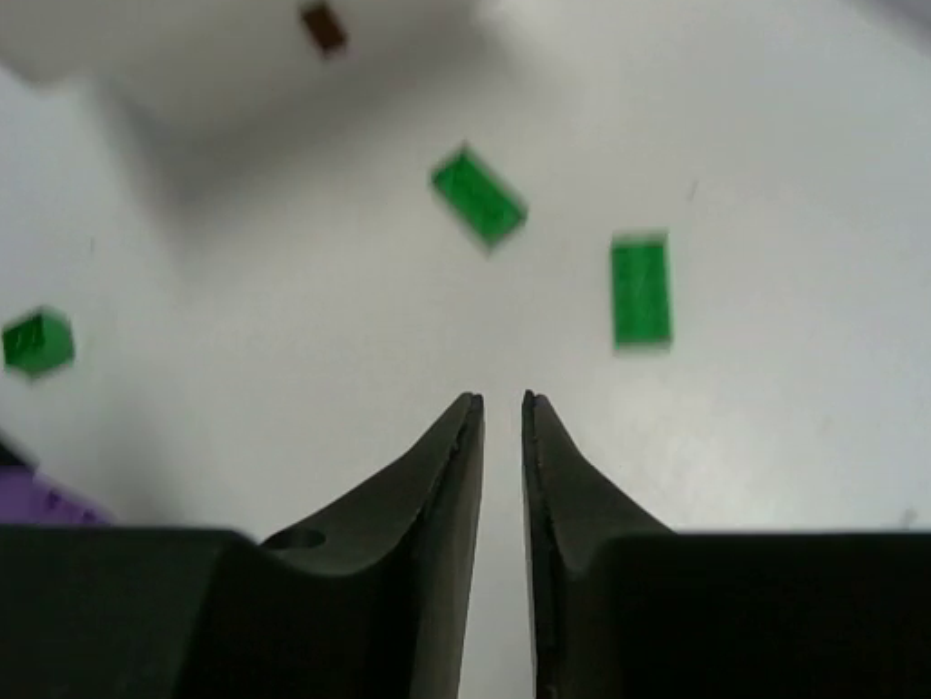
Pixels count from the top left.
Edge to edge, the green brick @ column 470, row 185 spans 32 mm.
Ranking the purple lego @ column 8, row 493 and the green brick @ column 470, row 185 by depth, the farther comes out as the green brick.
